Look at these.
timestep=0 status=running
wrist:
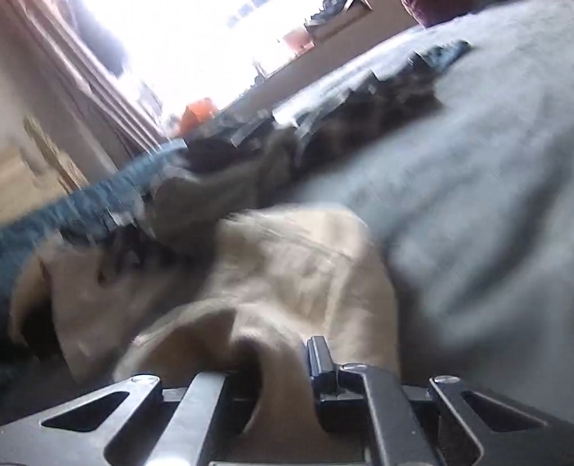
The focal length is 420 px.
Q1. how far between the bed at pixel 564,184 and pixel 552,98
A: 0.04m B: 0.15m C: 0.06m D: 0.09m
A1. B

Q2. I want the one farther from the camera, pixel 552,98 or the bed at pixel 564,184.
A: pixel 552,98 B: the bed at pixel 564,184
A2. A

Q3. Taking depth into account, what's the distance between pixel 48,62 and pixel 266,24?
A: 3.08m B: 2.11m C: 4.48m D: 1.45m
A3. D

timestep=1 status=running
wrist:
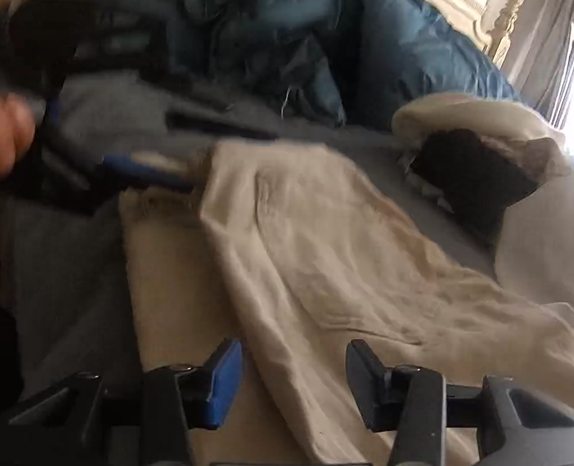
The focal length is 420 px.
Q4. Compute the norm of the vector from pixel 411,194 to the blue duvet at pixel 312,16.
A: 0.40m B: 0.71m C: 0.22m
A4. A

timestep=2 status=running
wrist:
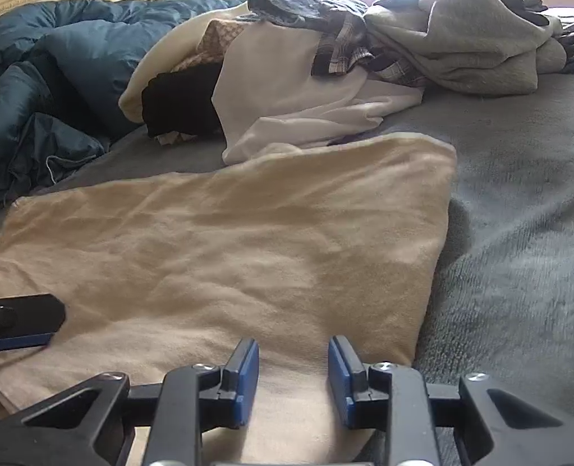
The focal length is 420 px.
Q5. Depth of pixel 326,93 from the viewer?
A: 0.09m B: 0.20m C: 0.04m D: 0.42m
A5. D

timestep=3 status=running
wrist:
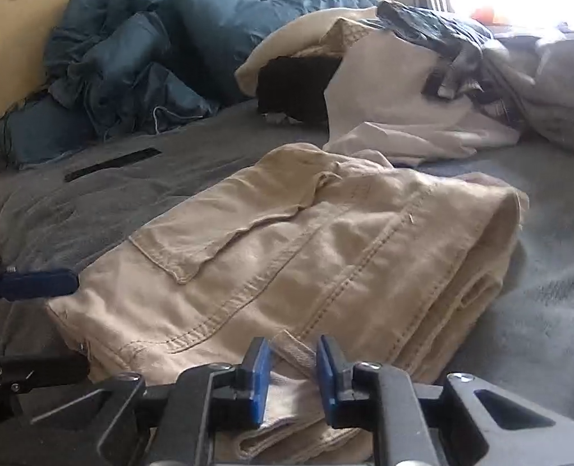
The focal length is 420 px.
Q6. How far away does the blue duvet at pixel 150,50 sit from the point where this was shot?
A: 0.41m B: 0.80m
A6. B

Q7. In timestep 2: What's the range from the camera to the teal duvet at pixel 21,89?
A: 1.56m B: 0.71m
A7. B

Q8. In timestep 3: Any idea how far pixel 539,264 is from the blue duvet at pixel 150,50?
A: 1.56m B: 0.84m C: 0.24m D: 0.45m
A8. B

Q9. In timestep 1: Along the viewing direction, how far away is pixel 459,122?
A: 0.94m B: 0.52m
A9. B

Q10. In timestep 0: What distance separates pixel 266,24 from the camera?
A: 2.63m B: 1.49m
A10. A

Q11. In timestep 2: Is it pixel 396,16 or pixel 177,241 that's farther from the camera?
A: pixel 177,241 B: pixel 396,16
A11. B

